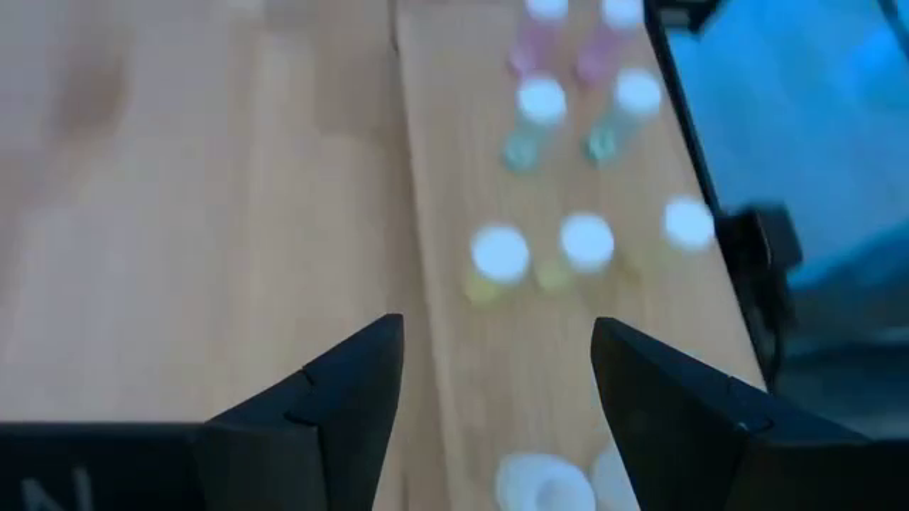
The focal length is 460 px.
(1) am I lined up on the pale round cap at (639, 94) to within 50 mm
Format: JSON
Solution: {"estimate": false}
(2) How much does the wrist need to advance for the fingertips to be even with the pale round cap at (639, 94), in millimetres? A rough figure will do. Format: JSON
Solution: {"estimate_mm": 182}
(3) What distance along the pointing axis separates the jaws from the white cap at (500, 253), in millimetres? A rough figure will do. Format: JSON
Solution: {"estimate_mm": 111}
